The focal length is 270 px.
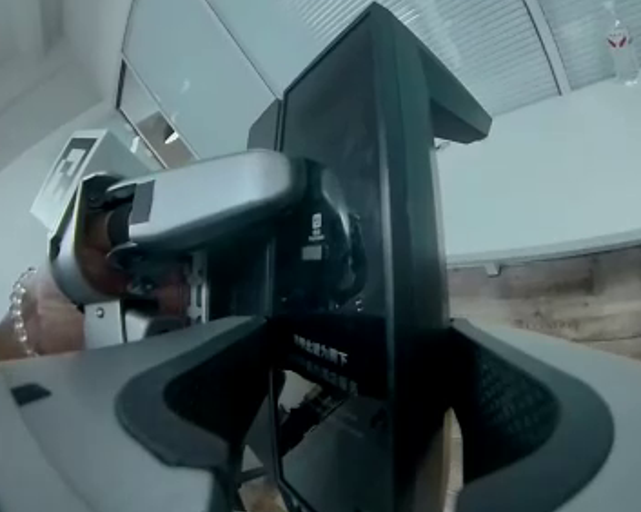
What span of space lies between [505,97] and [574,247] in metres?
0.665

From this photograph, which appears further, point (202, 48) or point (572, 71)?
point (202, 48)

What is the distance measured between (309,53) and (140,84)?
5.370ft

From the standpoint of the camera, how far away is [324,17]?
2.551 ft

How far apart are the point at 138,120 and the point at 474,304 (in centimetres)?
318.5

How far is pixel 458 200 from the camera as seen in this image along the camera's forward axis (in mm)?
598

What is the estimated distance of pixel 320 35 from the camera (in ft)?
2.768

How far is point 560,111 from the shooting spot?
510mm

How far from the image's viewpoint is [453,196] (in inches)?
24.44

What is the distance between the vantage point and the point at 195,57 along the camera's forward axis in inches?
48.52

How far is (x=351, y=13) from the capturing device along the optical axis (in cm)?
72.4

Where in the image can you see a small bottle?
[620,44]

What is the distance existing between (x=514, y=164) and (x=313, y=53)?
0.886m

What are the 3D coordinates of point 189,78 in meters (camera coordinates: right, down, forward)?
(-0.835, -1.015, 1.389)

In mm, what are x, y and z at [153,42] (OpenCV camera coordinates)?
(-1128, -1259, 1304)

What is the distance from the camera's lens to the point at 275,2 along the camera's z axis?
807 millimetres

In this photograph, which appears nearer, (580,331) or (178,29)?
(580,331)

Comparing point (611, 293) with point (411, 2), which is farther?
point (611, 293)
